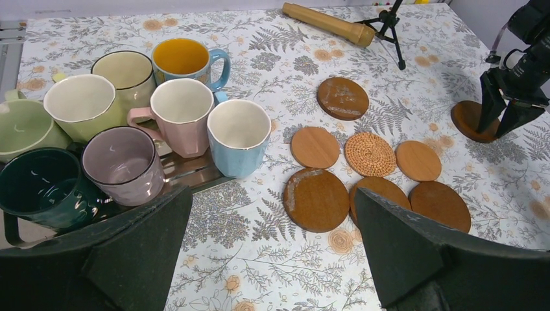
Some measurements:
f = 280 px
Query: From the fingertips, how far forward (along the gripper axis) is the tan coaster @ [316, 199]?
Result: 15.8 centimeters
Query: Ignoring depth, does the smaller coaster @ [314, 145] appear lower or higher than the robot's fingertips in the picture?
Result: higher
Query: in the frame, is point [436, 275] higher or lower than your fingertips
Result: lower
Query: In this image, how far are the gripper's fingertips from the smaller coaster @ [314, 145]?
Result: 36.7 centimeters
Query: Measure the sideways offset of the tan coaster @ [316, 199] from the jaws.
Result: right: 6.6 centimeters
